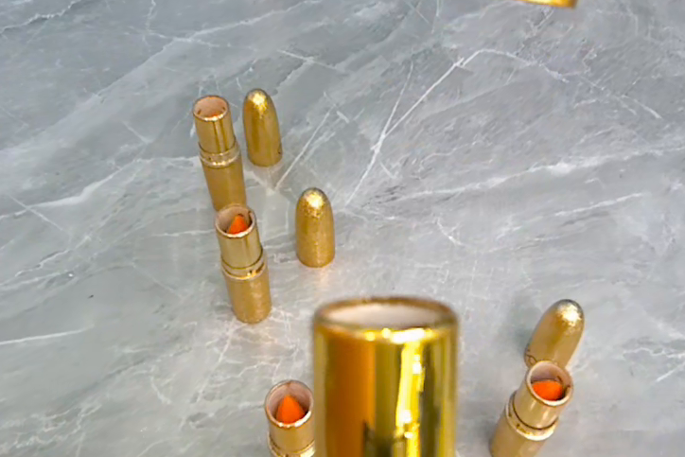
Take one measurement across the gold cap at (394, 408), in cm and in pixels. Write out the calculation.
Real size: about 1.5 cm
Opposite edges: (314, 408), (455, 409)
Size in pixels = sqrt((455 - 314)^2 + (409 - 408)^2) = 141 px
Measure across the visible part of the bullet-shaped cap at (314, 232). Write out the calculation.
Real size: about 3.9 cm
Opposite edges: (314, 187), (314, 267)
Size in pixels = 267 - 187 = 80 px
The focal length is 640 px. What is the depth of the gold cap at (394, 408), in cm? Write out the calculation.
Depth = focal length * real size / size in pixels = 640 * 1.5 / 141 = 6.8 cm
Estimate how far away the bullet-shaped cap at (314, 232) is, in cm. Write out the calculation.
Depth = focal length * real size / size in pixels = 640 * 3.9 / 80 = 31.2 cm
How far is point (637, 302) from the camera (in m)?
0.31
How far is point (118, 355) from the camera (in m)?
0.28
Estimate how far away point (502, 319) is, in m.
0.30
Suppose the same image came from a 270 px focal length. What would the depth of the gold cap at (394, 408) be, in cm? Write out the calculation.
Depth = focal length * real size / size in pixels = 270 * 1.5 / 141 = 2.9 cm
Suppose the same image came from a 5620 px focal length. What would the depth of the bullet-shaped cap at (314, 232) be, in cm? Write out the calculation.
Depth = focal length * real size / size in pixels = 5620 * 3.9 / 80 = 274.0 cm
